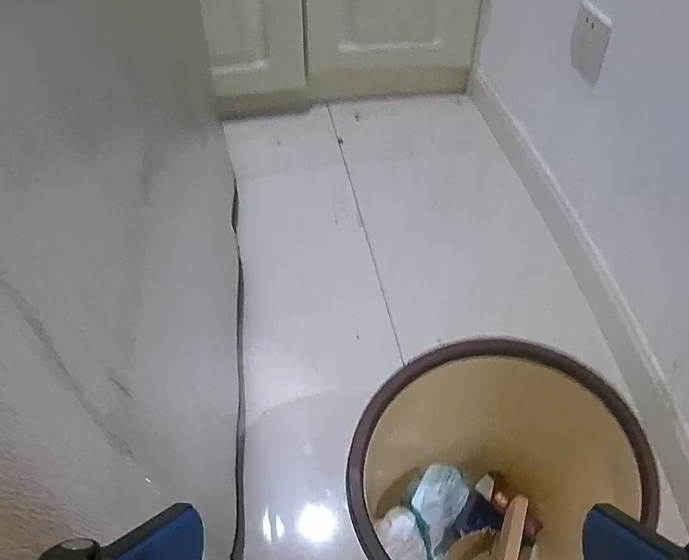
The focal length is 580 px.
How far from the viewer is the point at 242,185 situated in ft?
3.30

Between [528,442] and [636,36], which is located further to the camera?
[636,36]

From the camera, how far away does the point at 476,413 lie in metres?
0.52

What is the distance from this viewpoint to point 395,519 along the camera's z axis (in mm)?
504

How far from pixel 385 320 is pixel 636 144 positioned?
42.2 centimetres

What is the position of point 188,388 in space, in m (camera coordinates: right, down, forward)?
(-0.137, 0.091, 0.483)

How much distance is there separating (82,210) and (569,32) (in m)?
0.76

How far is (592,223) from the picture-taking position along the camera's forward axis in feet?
2.61

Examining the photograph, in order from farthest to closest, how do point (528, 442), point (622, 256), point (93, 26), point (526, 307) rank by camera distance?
point (526, 307) → point (622, 256) → point (528, 442) → point (93, 26)

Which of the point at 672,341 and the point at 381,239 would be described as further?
the point at 381,239

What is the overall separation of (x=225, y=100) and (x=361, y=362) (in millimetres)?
627

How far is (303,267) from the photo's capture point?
2.876ft

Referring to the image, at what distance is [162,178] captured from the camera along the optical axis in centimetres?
49.0

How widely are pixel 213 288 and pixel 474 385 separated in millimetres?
319

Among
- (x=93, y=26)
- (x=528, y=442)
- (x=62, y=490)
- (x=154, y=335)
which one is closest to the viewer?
(x=62, y=490)

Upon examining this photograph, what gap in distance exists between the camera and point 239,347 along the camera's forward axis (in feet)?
2.57

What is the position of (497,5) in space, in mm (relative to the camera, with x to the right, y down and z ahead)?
(275, -537, 986)

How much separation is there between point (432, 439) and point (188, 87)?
50.0 centimetres

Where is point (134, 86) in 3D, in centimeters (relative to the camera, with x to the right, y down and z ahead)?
(-16.6, -15.6, 41.6)

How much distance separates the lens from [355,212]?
0.95 metres

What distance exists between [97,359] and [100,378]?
0.035ft

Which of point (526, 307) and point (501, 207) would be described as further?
point (501, 207)

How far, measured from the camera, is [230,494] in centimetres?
57.0
